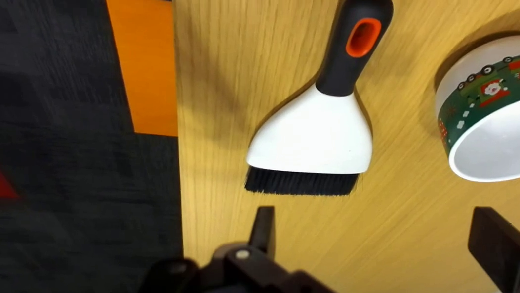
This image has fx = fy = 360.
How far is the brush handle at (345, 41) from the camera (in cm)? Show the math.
Physical span: about 3.5 cm
Edge pixels: (331, 35), (372, 53)
Apparent span = sqrt((372 - 331)^2 + (53 - 35)^2) = 45 px
Depth = focal length * physical span / apparent span = 360 * 3.5 / 45 = 28.0 cm
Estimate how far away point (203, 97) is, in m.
0.351
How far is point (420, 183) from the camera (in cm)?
52.3
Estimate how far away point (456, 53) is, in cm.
33.3
